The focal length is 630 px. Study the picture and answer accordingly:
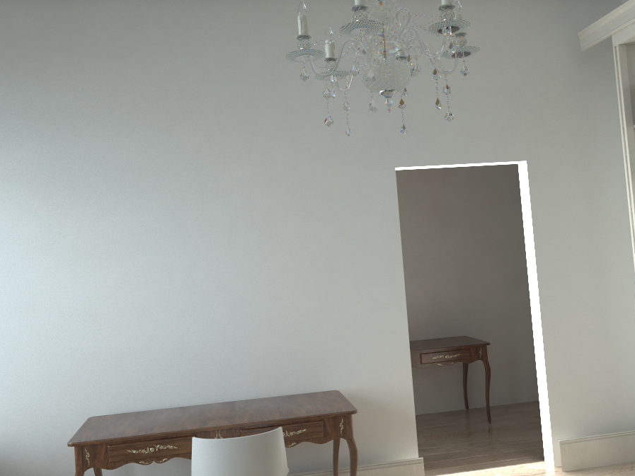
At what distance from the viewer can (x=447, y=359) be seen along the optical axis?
513 cm

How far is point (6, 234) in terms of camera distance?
3.62 meters

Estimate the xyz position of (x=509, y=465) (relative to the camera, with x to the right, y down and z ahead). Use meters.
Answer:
(1.27, 1.50, 4.18)

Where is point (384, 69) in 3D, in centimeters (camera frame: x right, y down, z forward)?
(21, -52, 194)

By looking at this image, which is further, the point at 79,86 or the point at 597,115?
the point at 597,115

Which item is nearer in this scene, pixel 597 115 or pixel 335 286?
pixel 335 286

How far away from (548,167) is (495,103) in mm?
551

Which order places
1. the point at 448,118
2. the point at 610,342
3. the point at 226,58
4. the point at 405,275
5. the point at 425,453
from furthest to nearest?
the point at 405,275
the point at 425,453
the point at 610,342
the point at 226,58
the point at 448,118

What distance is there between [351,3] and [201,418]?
2.69 meters

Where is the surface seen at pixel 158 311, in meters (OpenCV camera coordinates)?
(-0.95, 0.44, 3.73)

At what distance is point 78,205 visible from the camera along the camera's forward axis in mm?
3687

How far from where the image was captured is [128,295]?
3712mm

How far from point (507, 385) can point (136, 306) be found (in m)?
3.61

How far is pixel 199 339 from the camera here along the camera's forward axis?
12.4ft

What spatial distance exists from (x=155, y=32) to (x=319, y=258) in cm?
171

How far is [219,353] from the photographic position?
3.78 metres

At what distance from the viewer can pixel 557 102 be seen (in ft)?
13.8

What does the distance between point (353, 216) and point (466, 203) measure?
2177mm

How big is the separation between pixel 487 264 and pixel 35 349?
153 inches

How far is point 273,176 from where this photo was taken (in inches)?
153

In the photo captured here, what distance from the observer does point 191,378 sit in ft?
12.3

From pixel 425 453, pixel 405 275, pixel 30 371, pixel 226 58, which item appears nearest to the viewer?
pixel 30 371
